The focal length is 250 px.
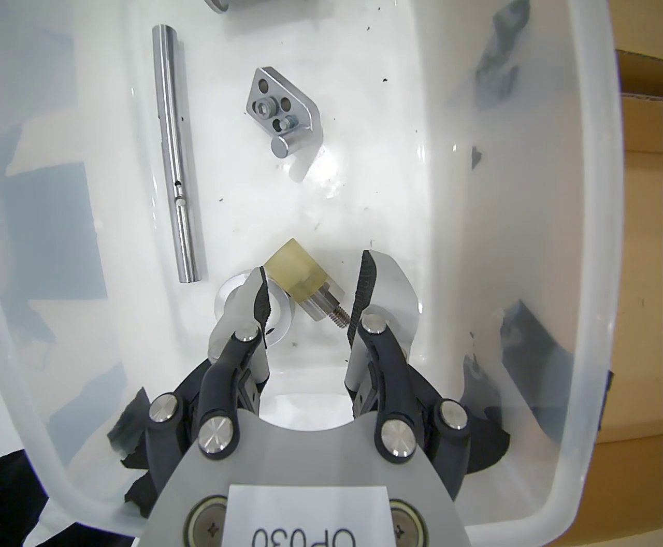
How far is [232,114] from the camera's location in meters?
0.15

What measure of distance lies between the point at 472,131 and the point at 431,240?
65 millimetres

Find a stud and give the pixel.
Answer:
[304, 281]

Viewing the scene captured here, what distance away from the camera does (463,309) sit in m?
0.15

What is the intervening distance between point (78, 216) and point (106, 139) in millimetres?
60

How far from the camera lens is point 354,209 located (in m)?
0.15

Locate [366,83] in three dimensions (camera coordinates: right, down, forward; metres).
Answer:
(0.032, -0.107, 0.136)

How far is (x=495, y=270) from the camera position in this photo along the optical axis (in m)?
0.14

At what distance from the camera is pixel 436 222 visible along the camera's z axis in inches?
5.73

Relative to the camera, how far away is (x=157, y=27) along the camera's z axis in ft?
0.46

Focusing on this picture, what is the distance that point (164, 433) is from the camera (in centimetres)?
6.6

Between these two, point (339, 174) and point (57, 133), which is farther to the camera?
point (57, 133)

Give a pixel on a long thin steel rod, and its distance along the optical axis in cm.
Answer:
(174,156), 15.9 cm

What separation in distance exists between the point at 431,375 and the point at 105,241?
24.5cm

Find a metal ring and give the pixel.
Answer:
(283, 313)

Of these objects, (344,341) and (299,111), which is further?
(344,341)

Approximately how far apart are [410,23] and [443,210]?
105 millimetres

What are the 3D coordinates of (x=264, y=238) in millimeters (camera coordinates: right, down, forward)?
(-30, -21, 163)

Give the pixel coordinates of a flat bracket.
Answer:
(283,110)

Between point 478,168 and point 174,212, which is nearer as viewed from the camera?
point 478,168

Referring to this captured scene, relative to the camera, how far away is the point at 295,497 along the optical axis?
51 millimetres
